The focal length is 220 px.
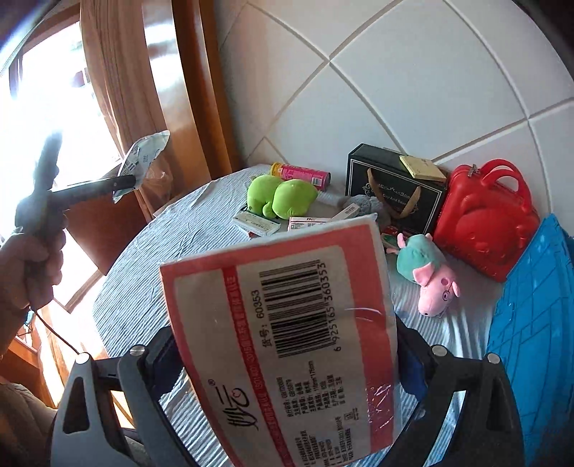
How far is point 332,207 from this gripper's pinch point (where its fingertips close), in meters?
0.586

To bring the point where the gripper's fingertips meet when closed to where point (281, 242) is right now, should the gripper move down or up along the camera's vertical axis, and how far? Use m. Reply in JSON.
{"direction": "up", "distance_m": 0.037}

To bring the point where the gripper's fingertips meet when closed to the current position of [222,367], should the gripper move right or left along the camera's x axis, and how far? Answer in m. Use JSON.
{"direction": "left", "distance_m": 0.026}

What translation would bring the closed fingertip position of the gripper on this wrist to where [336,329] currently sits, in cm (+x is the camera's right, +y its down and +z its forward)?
(1.8, -0.4, -5.2)

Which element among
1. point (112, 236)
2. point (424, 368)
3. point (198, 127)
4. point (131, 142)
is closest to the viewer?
point (424, 368)

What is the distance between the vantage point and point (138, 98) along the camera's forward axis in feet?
3.526

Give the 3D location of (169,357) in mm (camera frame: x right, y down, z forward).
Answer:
(-50, 48, 75)

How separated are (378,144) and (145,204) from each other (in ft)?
5.267

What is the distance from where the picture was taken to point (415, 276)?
42.0cm

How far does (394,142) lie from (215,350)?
0.682m

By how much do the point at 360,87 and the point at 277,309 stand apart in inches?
26.34

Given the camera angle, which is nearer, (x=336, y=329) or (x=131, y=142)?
(x=336, y=329)

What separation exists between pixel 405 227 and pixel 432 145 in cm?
25.8

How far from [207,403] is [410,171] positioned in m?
0.570

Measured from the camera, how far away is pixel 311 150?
76.1 cm

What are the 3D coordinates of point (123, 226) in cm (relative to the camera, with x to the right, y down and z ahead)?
(-140.1, -14.5, 152.0)

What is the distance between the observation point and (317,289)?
7.8 centimetres

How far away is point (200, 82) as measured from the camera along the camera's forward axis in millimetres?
661

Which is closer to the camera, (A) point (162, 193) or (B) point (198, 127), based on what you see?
(B) point (198, 127)

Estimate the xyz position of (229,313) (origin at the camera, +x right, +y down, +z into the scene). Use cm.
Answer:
(-2.1, 2.6, 7.6)

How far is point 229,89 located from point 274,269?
97.0 centimetres

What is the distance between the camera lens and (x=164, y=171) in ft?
4.182

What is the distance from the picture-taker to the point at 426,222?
515 mm

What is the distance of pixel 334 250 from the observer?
79 millimetres

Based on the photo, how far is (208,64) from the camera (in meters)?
0.583

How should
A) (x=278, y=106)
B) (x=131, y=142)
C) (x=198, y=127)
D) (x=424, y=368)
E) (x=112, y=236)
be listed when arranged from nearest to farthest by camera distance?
1. (x=424, y=368)
2. (x=278, y=106)
3. (x=198, y=127)
4. (x=131, y=142)
5. (x=112, y=236)

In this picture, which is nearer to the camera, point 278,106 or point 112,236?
point 278,106
